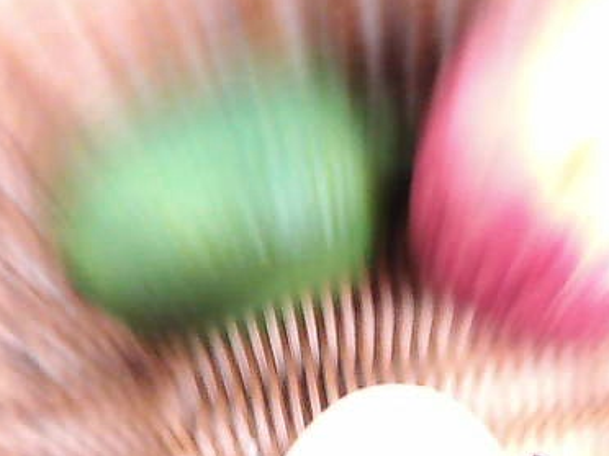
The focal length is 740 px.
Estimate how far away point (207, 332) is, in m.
0.188
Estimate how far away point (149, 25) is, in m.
0.186
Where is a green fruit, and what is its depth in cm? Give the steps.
Pixel: (225, 205)
Opposite edges: (64, 259), (373, 149)
Size in pixels = sqrt((373 - 64)^2 + (259 - 149)^2) = 328 px
Real size: about 8.0 cm
Depth = focal length * real size / size in pixels = 740 * 8.0 / 328 = 18.0 cm
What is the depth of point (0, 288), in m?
0.179
